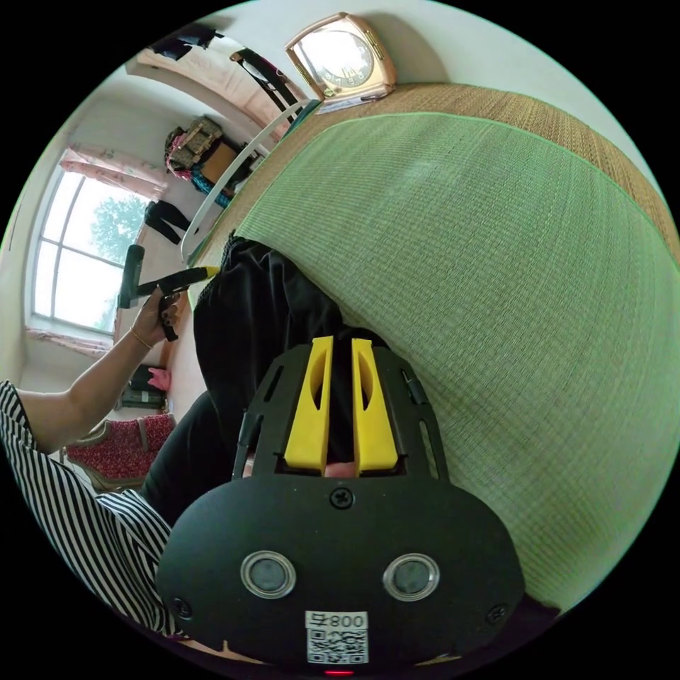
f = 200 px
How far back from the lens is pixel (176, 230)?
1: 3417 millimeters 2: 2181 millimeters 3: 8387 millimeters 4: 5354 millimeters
2

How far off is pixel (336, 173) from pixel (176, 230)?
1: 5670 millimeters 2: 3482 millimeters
2

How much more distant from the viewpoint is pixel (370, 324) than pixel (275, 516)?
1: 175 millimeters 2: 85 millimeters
1

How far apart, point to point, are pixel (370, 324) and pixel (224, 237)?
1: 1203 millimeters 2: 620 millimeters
2

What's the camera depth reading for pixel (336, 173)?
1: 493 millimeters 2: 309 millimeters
2

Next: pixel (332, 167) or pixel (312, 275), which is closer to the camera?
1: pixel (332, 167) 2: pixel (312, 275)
2

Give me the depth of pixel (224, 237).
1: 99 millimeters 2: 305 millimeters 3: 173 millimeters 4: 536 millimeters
4

